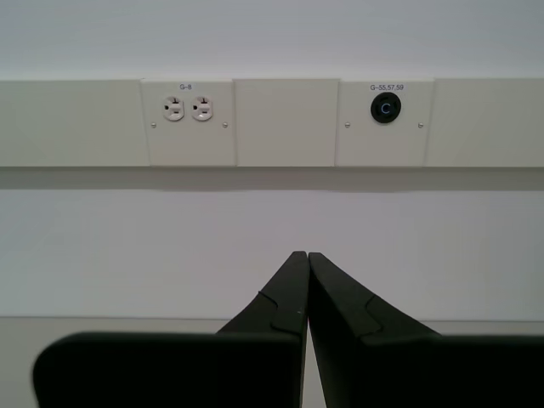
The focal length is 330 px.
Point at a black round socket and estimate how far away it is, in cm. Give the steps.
Pixel: (386, 105)
Edge pixels: (385, 93), (385, 123)
Size in pixels = 123 - 93 = 30 px
Actual size ≈ 3.4 cm
Depth = focal length · actual size / size in pixels = 330 · 3.4 / 30 = 37.4 cm
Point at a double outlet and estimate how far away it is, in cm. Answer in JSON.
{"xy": [172, 104], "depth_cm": 37.9}
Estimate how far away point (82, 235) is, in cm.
47.3
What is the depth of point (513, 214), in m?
0.460
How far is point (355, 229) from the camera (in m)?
0.468
